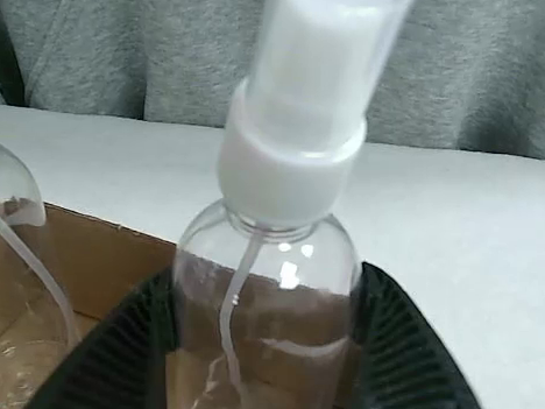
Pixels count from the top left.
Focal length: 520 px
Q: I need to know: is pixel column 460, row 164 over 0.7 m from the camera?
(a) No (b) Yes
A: (a) No
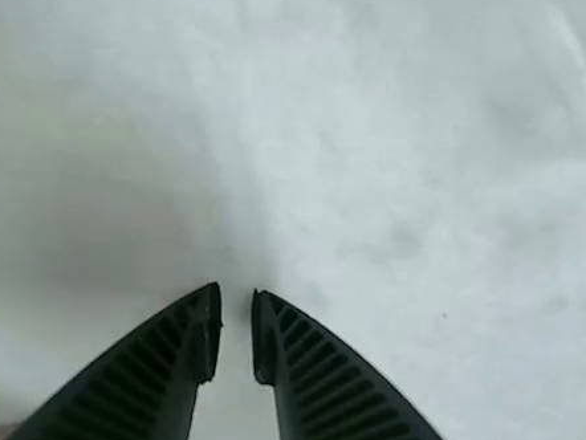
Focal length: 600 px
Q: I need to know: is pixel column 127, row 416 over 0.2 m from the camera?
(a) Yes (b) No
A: (b) No
